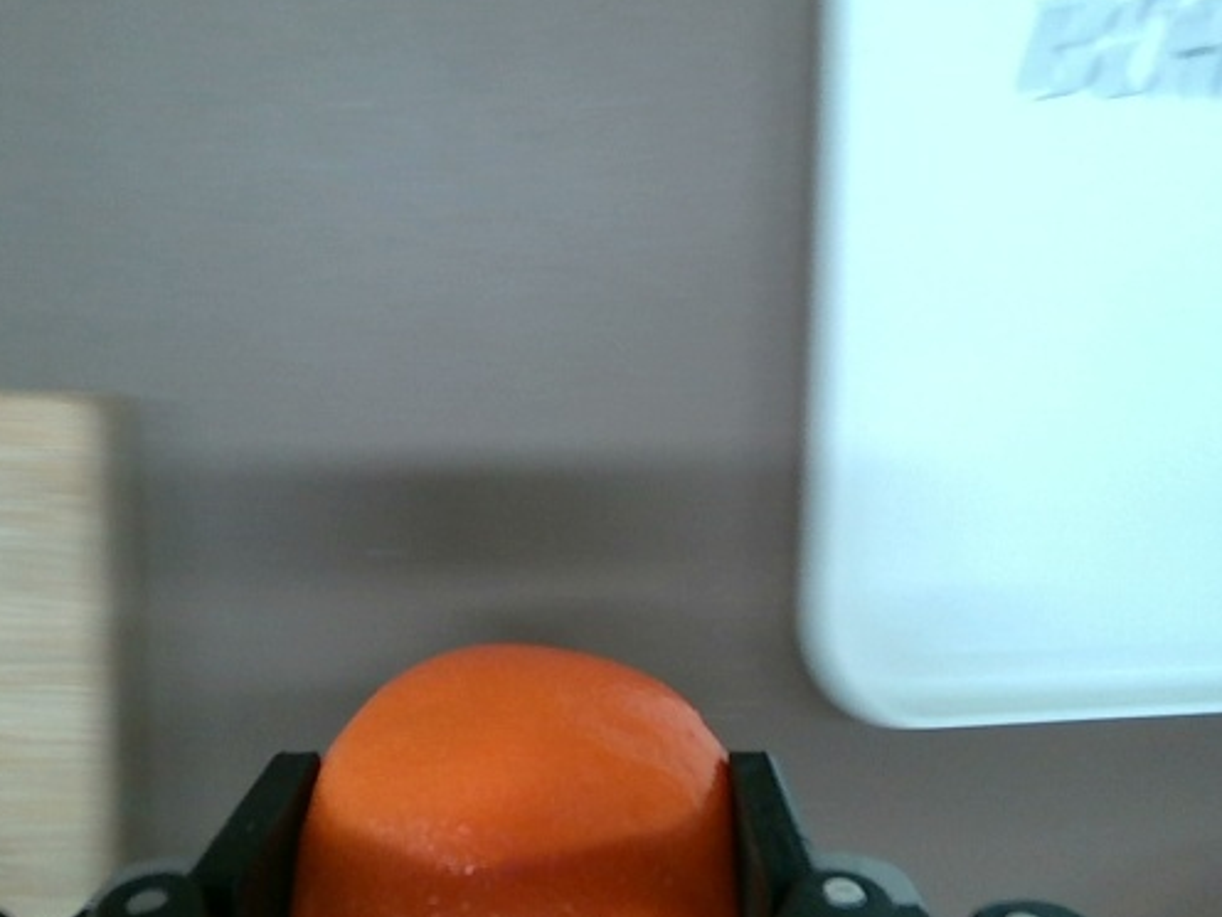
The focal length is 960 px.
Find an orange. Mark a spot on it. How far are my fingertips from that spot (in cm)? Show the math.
Where the fingertips would meet: pixel (522, 793), depth ≈ 16.4 cm
Orange: pixel (516, 841), depth ≈ 12.8 cm
Ahead = object depth − fingertip depth = 12.8 − 16.4 = -3.6 cm
Right of the fingertips ≈ 0.1 cm
Down from the fingertips ≈ -0.7 cm
Total distance = √(ahead² + right² + down²) = √((-3.6)² + 0.1² + (-0.7)²) = 3.7 cm
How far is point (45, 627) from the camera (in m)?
0.238
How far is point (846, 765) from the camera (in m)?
0.285
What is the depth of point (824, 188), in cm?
26.5
